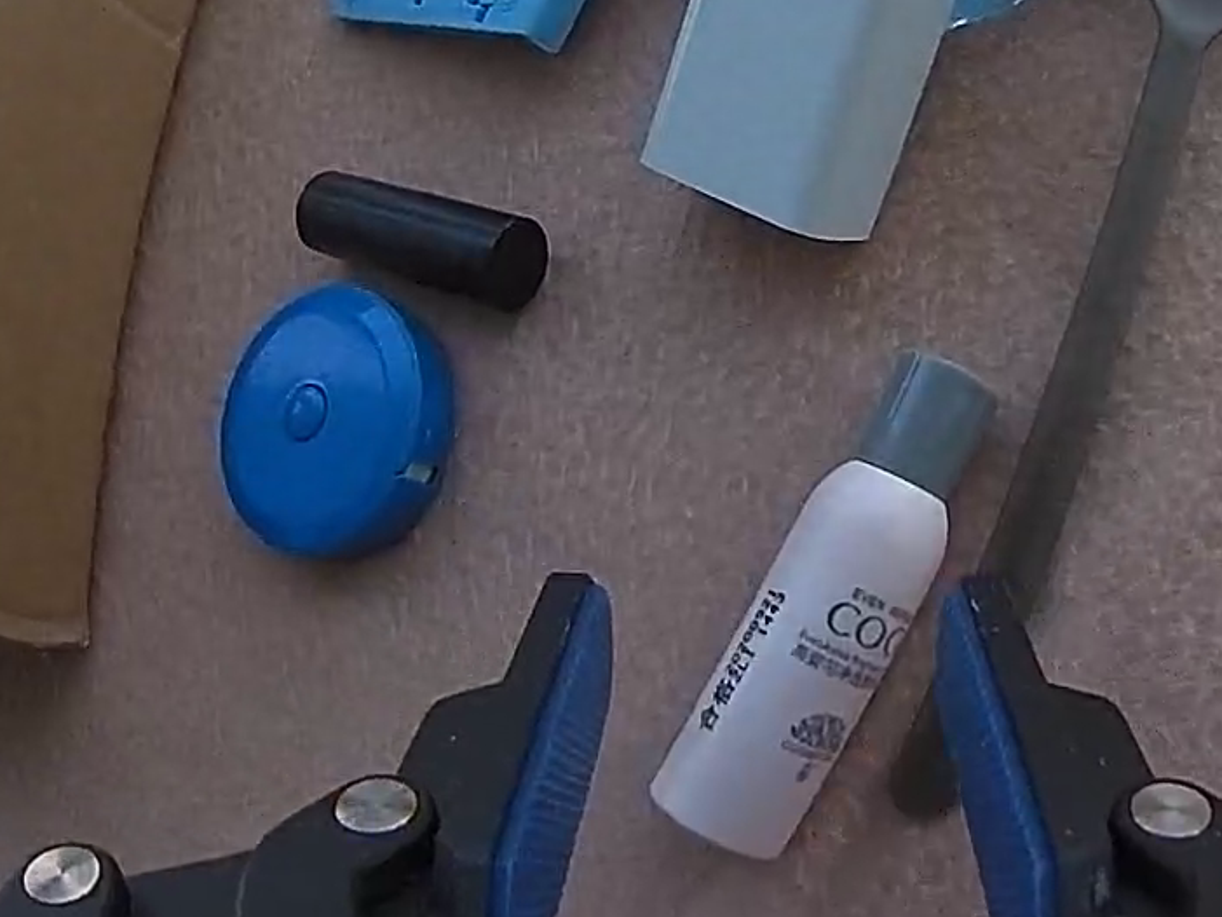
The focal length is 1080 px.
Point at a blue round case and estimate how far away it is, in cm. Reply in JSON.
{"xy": [335, 419], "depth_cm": 17.6}
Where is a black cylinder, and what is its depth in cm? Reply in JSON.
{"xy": [420, 239], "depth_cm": 18.1}
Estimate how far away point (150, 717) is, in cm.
18.8
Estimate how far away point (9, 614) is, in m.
0.177
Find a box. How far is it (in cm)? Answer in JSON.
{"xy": [14, 197], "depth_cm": 18.7}
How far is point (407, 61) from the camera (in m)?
0.216
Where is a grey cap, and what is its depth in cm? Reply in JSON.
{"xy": [931, 422], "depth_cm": 14.3}
